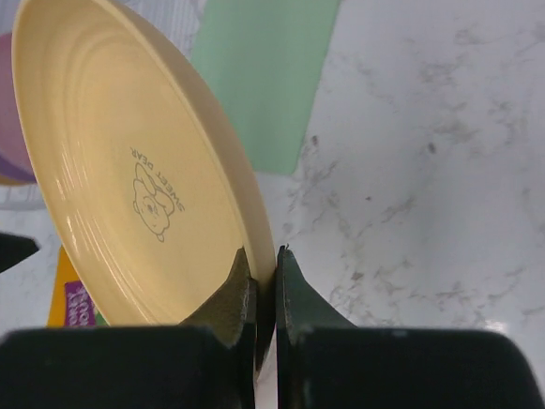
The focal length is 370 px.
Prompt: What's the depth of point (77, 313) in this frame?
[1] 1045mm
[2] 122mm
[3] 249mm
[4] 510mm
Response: [4]

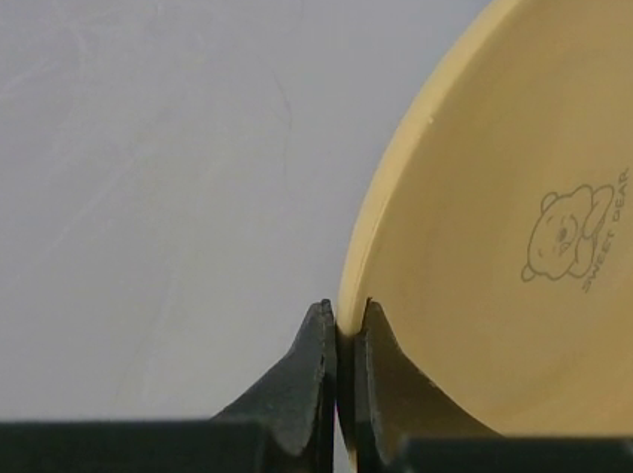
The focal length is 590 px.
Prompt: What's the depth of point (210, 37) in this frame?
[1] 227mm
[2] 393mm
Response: [2]

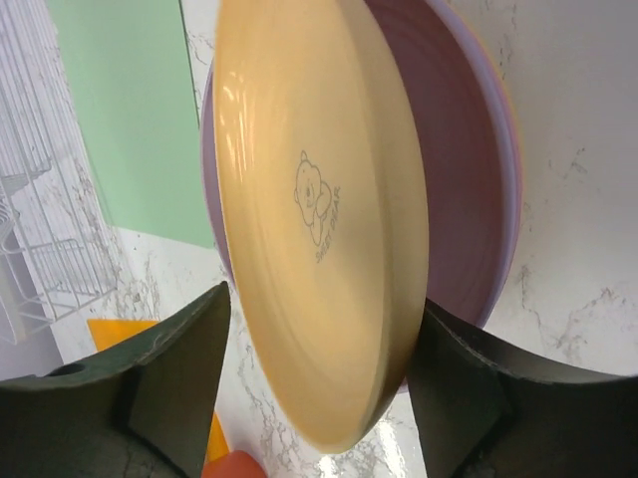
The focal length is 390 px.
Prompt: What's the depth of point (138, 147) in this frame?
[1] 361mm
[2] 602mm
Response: [1]

